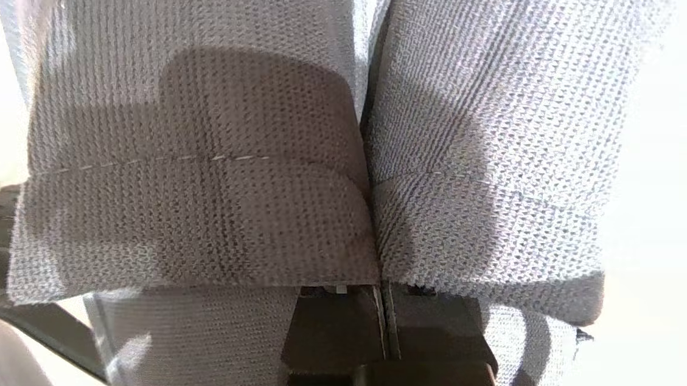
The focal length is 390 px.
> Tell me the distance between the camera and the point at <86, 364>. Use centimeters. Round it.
26 cm.
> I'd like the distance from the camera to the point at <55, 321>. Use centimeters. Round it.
26 cm.
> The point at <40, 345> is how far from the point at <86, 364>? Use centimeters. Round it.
3 cm.
